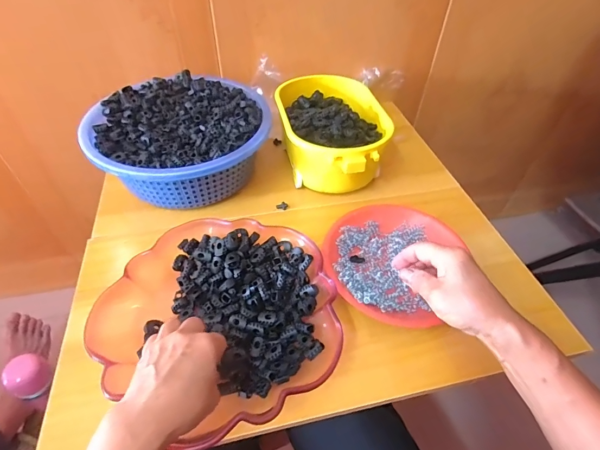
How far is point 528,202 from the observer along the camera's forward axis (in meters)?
1.25

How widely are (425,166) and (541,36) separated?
0.99 m

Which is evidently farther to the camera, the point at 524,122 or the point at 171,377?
the point at 524,122

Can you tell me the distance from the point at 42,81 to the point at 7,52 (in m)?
0.06

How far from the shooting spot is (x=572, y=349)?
42.5 cm

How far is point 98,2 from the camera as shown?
561mm

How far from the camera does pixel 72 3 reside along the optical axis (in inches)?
21.99

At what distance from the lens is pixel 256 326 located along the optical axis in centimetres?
38.4

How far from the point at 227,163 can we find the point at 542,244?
50.26 inches

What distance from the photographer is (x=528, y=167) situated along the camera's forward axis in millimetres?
1184

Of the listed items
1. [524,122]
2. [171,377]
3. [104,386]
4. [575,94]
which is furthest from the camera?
[575,94]

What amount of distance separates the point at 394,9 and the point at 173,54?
41.9cm

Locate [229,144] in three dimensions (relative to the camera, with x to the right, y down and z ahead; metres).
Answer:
(-0.099, -0.114, 0.491)

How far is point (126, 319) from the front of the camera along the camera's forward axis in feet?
1.23

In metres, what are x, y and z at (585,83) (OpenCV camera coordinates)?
(0.970, -0.480, 1.181)

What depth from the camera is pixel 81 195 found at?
2.582 ft

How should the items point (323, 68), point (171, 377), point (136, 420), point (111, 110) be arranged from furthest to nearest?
point (323, 68) → point (111, 110) → point (171, 377) → point (136, 420)

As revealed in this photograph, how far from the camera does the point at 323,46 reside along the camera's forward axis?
685 mm

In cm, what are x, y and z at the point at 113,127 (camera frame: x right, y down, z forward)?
(-28.2, -14.8, 52.6)

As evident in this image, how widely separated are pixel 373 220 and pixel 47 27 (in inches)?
24.44

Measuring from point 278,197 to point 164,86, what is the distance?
0.27 metres

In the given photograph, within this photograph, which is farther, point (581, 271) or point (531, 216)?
point (531, 216)

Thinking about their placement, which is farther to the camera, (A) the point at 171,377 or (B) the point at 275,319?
(B) the point at 275,319
